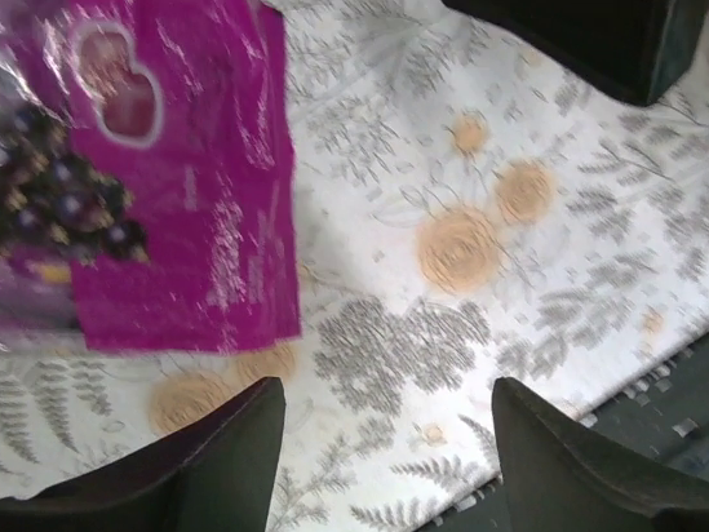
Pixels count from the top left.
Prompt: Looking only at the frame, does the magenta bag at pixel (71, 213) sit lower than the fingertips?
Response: no

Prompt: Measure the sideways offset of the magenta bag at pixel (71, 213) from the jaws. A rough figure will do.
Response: 10 cm to the left

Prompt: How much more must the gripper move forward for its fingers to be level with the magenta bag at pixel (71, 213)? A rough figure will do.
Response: 6 cm

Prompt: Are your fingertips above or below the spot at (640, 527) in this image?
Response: above

